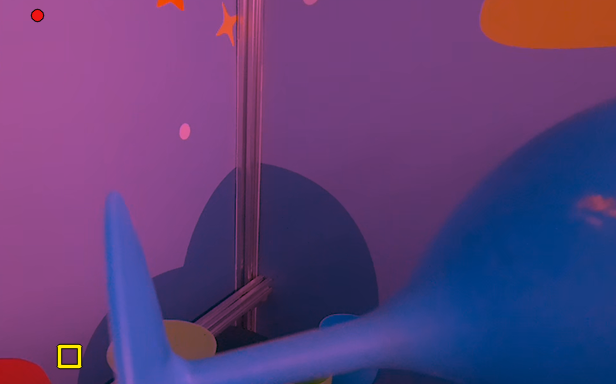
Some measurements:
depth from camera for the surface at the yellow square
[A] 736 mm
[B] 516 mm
[B]
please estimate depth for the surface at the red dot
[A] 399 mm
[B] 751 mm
[A]
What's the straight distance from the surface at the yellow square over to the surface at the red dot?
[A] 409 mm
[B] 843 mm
[A]
